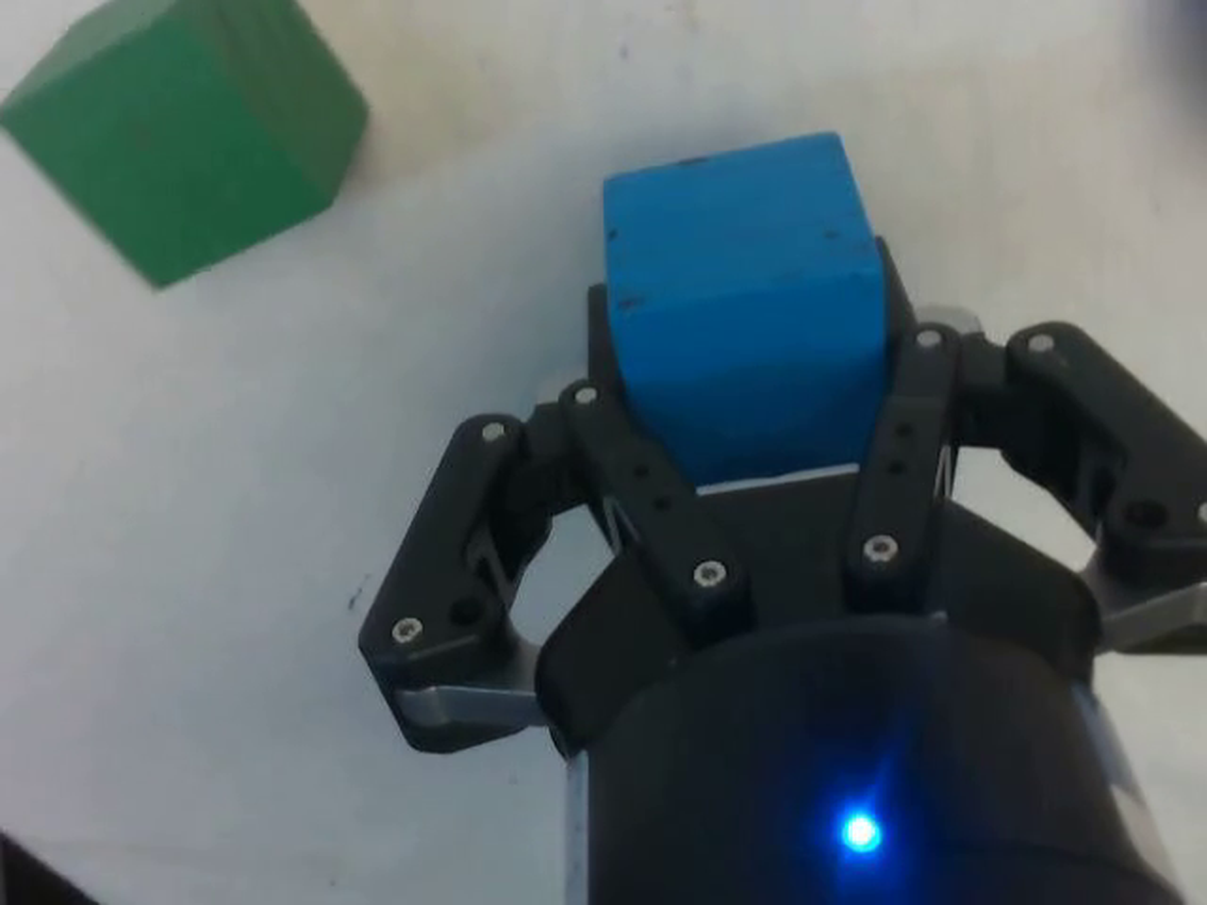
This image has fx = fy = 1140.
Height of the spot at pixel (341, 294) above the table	0.0 cm
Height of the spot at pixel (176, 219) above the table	5.2 cm
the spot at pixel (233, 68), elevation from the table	4.8 cm
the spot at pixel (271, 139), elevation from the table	5.1 cm
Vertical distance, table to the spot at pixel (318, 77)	1.6 cm
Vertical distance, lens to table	26.5 cm
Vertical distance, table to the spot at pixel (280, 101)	4.0 cm
